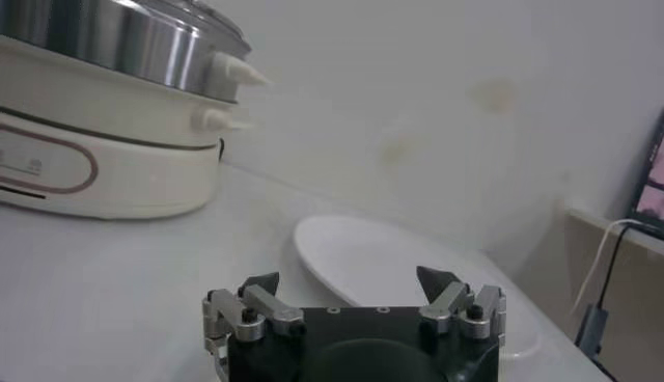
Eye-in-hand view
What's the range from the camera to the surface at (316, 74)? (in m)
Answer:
Depth: 0.706 m.
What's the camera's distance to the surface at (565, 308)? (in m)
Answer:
Its depth is about 0.821 m.
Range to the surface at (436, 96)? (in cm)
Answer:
It's roughly 71.2 cm from the lens.
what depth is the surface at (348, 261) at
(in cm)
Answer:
It's about 45.2 cm away.
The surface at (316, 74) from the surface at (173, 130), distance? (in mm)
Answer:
Approximately 411 mm.
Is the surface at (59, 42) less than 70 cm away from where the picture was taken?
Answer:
yes
